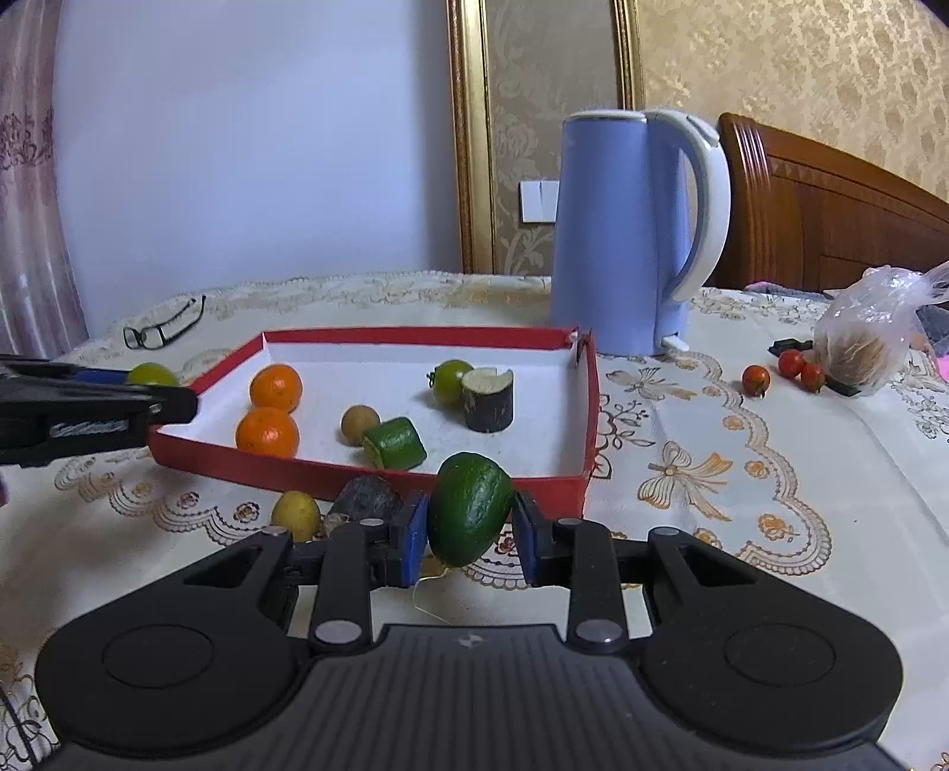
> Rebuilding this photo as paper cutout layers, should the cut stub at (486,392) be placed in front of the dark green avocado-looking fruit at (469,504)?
No.
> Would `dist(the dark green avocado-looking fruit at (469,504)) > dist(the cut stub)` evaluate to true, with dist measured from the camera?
No.
